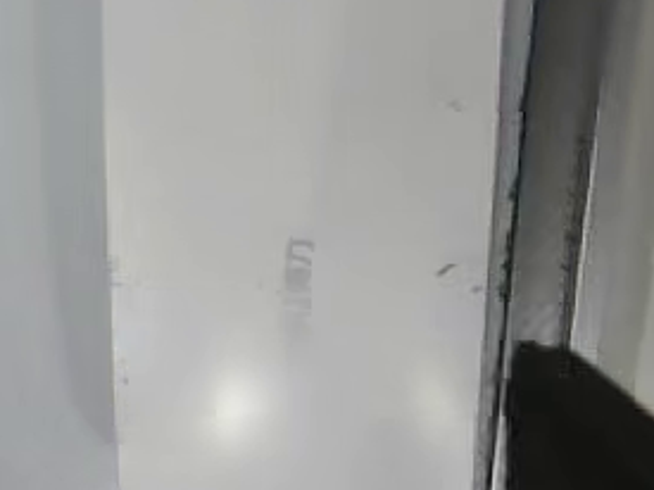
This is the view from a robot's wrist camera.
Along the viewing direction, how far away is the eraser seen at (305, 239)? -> roughly 0.191 metres
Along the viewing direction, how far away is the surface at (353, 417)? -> roughly 0.203 metres
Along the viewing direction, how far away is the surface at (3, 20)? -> roughly 0.201 metres
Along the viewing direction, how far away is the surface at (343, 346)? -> roughly 0.199 metres
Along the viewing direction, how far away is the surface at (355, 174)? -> roughly 0.187 metres
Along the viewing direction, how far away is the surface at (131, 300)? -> roughly 0.198 metres
